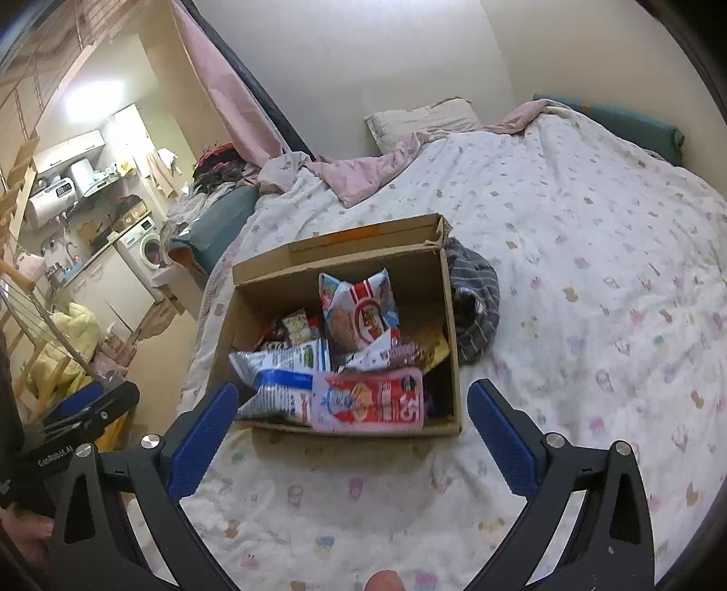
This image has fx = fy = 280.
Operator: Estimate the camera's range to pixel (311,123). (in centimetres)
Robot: 140.3
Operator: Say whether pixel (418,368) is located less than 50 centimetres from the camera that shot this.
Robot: Yes
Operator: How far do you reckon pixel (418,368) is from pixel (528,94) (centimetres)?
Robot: 174.7
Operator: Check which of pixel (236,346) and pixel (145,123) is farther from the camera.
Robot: pixel (145,123)
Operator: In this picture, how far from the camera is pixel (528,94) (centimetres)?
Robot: 102.2
